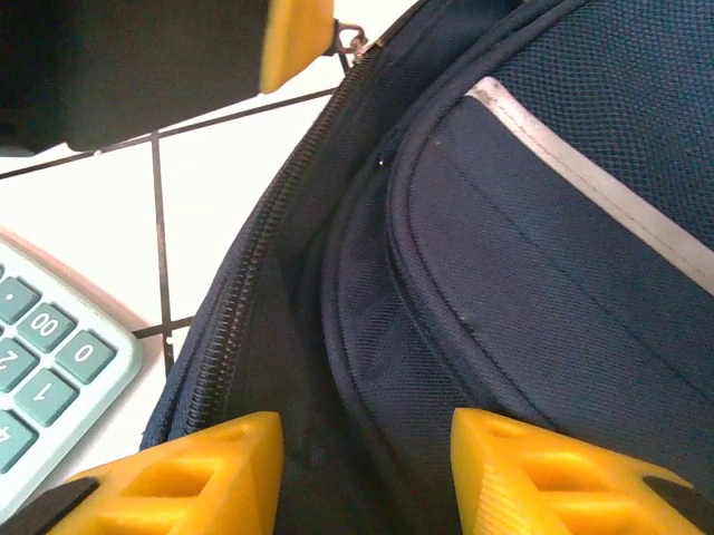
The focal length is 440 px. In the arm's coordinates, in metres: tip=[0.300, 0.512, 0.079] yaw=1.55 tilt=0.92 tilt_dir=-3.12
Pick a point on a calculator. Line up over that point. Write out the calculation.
Calculator: at (70, 359)
Where the gripper would land: (377, 453)
Offset right in the picture ≈ -0.111 m
Offset up in the picture ≈ 0.033 m
Picture right, in the arm's axes = (cos(yaw), sin(yaw)) = (cos(1.55), sin(1.55)) = (0.021, 1.000)
Picture up, in the arm's axes = (-sin(yaw), cos(yaw)) = (-1.000, 0.021)
Move = offset right * picture right + offset up * picture up = -0.111 * (0.021, 1.000) + 0.033 * (-1.000, 0.021) = (-0.035, -0.110) m
Target = tip + move = (0.300, 0.512) + (-0.035, -0.110) = (0.265, 0.402) m
Distance to move = sqrt((-0.035)^2 + (-0.110)^2) = 0.115 m
Lined up before moving (within 0.02 m)? 0.115 >= 0.02, so no
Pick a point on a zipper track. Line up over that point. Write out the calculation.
Zipper track: at (206, 409)
Where the gripper would land: (377, 453)
Offset right in the picture ≈ -0.029 m
Offset up in the picture ≈ 0.003 m
Picture right, in the arm's axes = (cos(yaw), sin(yaw)) = (cos(1.55), sin(1.55)) = (0.021, 1.000)
Picture up, in the arm's axes = (-sin(yaw), cos(yaw)) = (-1.000, 0.021)
Move = offset right * picture right + offset up * picture up = -0.029 * (0.021, 1.000) + 0.003 * (-1.000, 0.021) = (-0.004, -0.029) m
Target = tip + move = (0.300, 0.512) + (-0.004, -0.029) = (0.296, 0.483) m
Distance to move = sqrt((-0.004)^2 + (-0.029)^2) = 0.029 m
Lined up before moving (within 0.02 m)? 0.029 >= 0.02, so no
